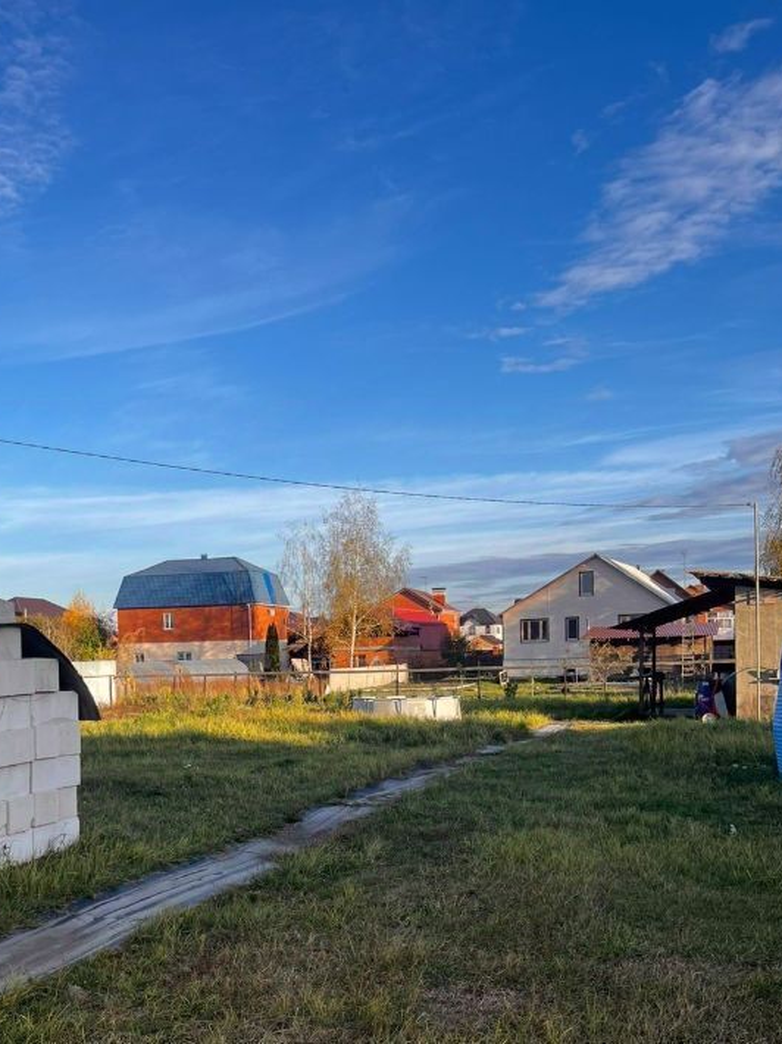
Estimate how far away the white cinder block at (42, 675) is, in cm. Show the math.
Opposite edges: (23, 674), (59, 674)
True size ~ 25.9 cm
Apparent size = 59 - 23 = 36 px
Focal length ~ 990 px
Distance from the camera = focal length * true size / apparent size = 990 * 25.9 / 36 = 712.2 cm
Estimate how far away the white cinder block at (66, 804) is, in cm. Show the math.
Opposite edges: (67, 787), (68, 818)
True size ~ 22.9 cm
Apparent size = sqrt((68 - 67)**2 + (818 - 787)**2) = 31 px
Distance from the camera = focal length * true size / apparent size = 990 * 22.9 / 31 = 731.3 cm
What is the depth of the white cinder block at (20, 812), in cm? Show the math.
Opposite edges: (20, 797), (20, 832)
True size ~ 24.4 cm
Apparent size = 832 - 797 = 35 px
Distance from the camera = focal length * true size / apparent size = 990 * 24.4 / 35 = 690.2 cm
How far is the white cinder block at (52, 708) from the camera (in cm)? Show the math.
Opposite edges: (31, 708), (77, 708)
True size ~ 34.0 cm
Apparent size = 77 - 31 = 46 px
Distance from the camera = focal length * true size / apparent size = 990 * 34.0 / 46 = 731.7 cm
